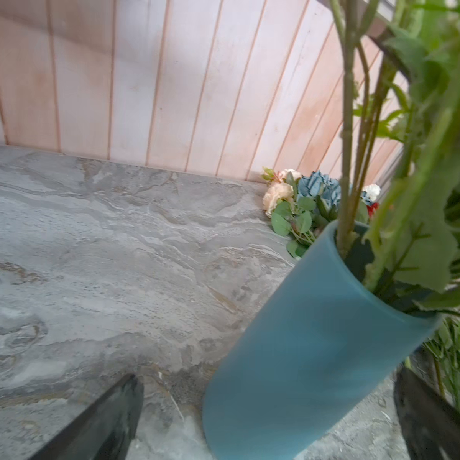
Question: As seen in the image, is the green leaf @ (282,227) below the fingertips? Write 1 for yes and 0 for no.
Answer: 0.

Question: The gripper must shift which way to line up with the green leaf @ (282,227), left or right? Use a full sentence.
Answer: With the gripper as reference, the green leaf @ (282,227) sits to the right.

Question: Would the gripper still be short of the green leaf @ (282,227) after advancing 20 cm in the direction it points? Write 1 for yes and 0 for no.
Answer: 1

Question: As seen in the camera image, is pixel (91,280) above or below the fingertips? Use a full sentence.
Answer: In the camera image, pixel (91,280) is above the fingertips.

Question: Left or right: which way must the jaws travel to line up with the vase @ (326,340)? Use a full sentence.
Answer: Compared with the jaws, the vase @ (326,340) is off to the right.

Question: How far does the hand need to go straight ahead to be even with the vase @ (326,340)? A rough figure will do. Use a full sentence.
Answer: Counting only the direction the gripper points, the vase @ (326,340) is ahead of the jaw tips by 3 cm.

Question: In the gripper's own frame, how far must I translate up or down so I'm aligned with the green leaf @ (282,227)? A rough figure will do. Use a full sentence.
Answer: The TCP, moving up or down in the gripper's own frame to center on the green leaf @ (282,227), needs to go 12 cm down.

